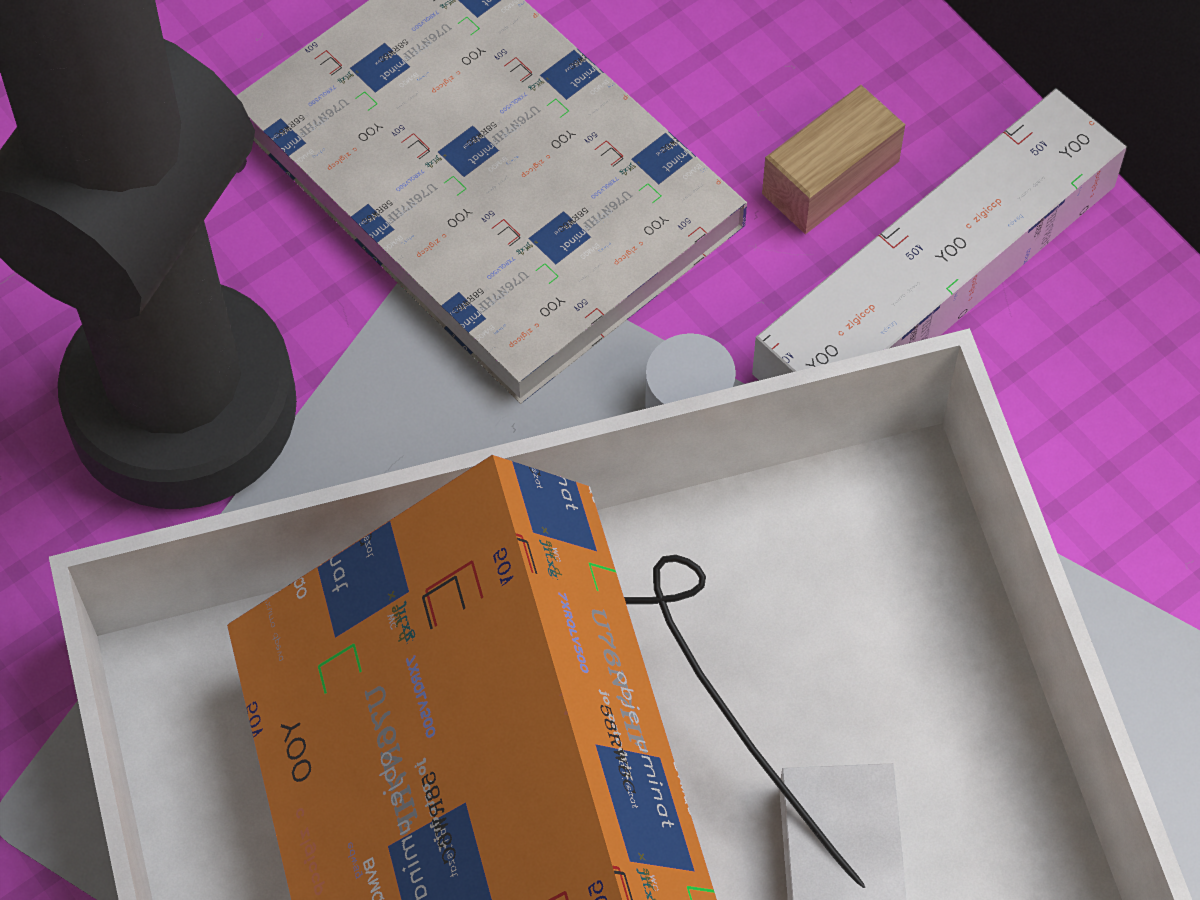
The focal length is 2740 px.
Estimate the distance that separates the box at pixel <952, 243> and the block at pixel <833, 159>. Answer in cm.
About 7 centimetres
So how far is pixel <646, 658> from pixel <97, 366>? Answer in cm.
About 27 centimetres
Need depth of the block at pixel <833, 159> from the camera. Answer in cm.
About 126 centimetres
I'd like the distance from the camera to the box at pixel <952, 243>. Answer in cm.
About 124 centimetres
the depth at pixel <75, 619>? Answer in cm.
About 111 centimetres
